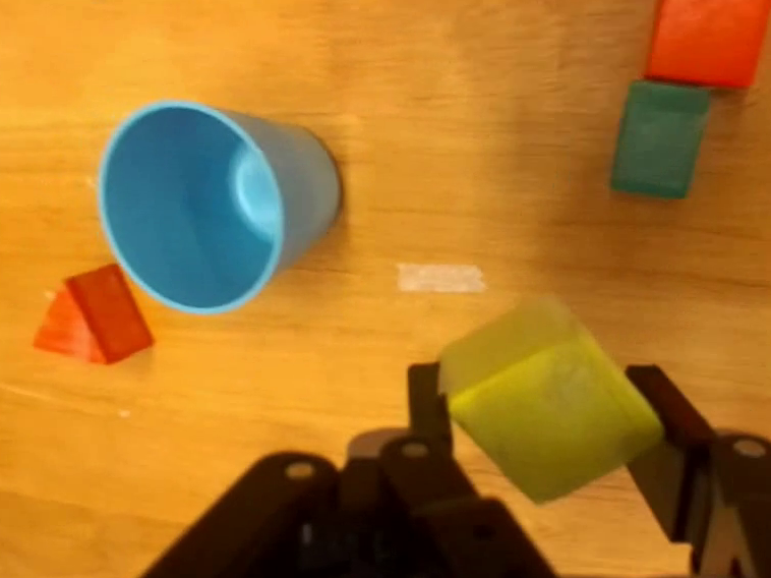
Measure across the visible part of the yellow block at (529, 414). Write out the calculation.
True size ~ 3.0 cm
Endpoints: (485, 451), (604, 353)
Size in the image = sqrt((604 - 485)**2 + (451 - 353)**2) = 154 px
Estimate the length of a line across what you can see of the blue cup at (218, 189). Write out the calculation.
True size ~ 7.8 cm
Endpoints: (189, 312), (237, 112)
Size in the image = sqrt((237 - 189)**2 + (312 - 112)**2) = 206 px
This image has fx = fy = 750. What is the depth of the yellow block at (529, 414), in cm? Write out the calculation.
Distance = focal length * true size / size in the image = 750 * 3.0 / 154 = 14.6 cm
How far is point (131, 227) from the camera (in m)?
0.286
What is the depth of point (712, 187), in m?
0.301
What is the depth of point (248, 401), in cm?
40.4
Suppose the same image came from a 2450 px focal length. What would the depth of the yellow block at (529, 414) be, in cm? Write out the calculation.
Distance = focal length * true size / size in the image = 2450 * 3.0 / 154 = 47.7 cm
